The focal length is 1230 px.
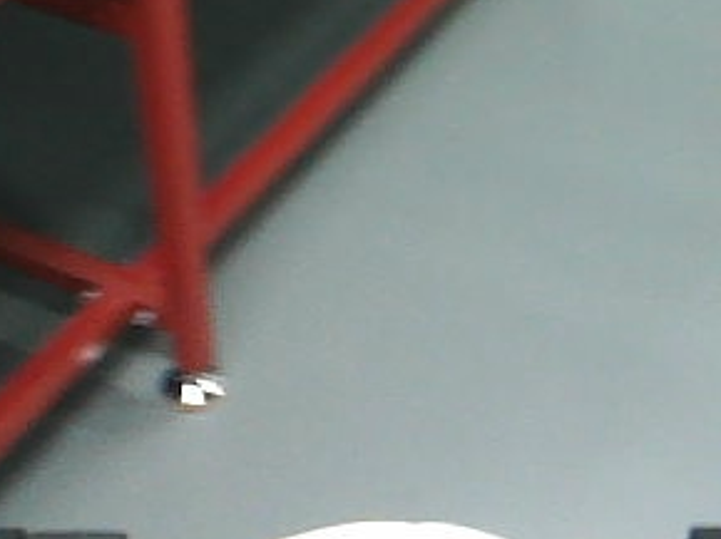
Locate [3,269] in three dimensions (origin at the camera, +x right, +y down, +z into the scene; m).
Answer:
(-0.491, 0.000, 1.733)

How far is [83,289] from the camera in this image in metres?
1.533

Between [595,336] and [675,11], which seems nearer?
[595,336]

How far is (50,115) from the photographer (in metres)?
2.028

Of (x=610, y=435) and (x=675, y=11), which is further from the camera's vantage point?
(x=675, y=11)

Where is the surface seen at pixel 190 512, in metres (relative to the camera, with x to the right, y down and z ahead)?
(-0.199, 0.286, 1.455)

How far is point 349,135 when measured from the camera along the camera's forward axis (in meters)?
1.988

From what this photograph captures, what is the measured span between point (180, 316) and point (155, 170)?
0.216 metres

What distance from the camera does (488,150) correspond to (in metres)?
1.962

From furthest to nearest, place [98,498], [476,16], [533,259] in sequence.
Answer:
[476,16]
[533,259]
[98,498]

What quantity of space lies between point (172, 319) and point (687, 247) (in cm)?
77.3

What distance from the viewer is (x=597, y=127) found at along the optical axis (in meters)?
2.007

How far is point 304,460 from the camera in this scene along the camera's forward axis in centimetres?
150.9

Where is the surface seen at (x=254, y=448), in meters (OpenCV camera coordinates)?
(-0.129, 0.220, 1.522)

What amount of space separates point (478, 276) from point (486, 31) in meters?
0.646

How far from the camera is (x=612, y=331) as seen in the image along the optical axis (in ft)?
5.475

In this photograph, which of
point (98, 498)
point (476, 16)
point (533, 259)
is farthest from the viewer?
point (476, 16)

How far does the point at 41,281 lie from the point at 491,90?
816 millimetres

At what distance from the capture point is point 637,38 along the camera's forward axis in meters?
2.199

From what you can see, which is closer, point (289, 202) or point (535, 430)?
point (535, 430)

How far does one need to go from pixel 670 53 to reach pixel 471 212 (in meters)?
0.574

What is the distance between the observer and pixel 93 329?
1.449m

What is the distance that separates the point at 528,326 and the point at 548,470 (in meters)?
0.246
